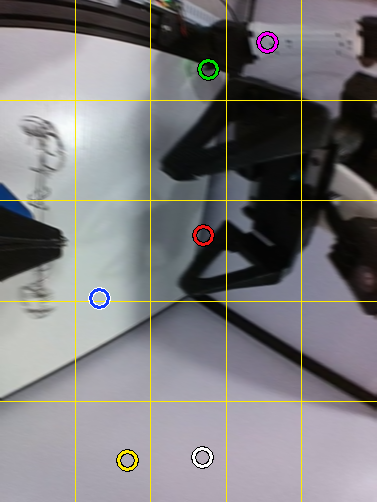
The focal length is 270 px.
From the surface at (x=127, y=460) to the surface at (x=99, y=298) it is 15.0 inches.
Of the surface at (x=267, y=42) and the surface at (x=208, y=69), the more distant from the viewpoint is the surface at (x=208, y=69).
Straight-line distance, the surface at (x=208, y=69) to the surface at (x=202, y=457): 34.6 inches.
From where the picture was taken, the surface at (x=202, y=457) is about 18.3 inches away.
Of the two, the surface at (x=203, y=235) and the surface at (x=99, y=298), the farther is the surface at (x=203, y=235).
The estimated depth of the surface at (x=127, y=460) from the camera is 17.1 inches.
